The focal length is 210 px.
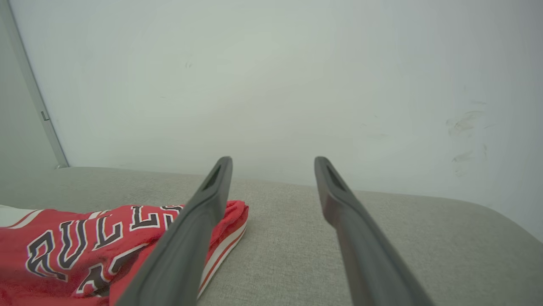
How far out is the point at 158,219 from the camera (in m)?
0.224

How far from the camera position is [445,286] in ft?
0.737

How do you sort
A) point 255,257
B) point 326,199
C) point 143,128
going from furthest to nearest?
point 143,128
point 255,257
point 326,199

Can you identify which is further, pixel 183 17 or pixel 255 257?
pixel 183 17

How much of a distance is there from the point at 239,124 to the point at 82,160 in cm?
71.0

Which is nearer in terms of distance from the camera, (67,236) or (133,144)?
(67,236)

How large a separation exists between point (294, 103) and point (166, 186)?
0.375m

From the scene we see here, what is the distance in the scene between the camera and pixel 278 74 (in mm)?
548

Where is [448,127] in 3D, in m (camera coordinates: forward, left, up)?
(0.510, -0.450, 0.058)

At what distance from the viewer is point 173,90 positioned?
2.048ft

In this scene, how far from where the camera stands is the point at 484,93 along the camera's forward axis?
18.40 inches

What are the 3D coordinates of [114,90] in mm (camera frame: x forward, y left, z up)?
(666, 515, 198)

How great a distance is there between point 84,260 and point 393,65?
2.086 feet

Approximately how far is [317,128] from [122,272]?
50.6 cm

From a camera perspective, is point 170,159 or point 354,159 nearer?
point 354,159

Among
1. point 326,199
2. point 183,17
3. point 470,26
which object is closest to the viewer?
point 326,199

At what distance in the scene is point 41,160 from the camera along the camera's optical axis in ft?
2.473

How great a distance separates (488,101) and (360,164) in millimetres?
331

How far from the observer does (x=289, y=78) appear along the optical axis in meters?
0.546

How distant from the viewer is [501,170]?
20.37 inches

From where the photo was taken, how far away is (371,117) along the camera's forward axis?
1.770 feet

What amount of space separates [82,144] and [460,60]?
1.227 metres

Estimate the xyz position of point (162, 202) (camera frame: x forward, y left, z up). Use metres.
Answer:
(0.370, 0.196, -0.093)
